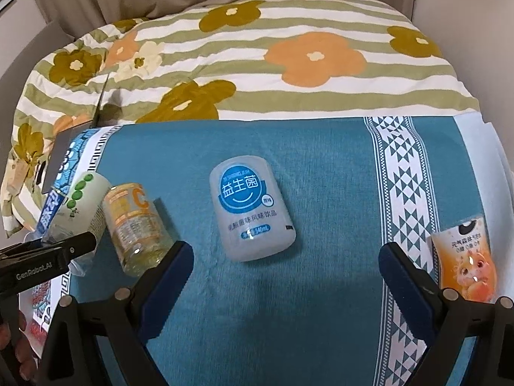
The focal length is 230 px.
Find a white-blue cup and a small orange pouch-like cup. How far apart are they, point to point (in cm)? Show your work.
White-blue cup: pixel (250, 210), depth ~ 16.8 cm
Small orange pouch-like cup: pixel (467, 263), depth ~ 14.1 cm
Offset across the image ~ 18.6 cm
Depth offset = 16.8 - 14.1 = 2.7 cm
Distance = sqrt(offset across the image**2 + depth offset**2) = sqrt(18.6**2 + 2.7**2) = 18.8 cm
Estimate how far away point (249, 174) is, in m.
0.182
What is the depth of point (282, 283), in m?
0.199
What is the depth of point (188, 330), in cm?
18.0
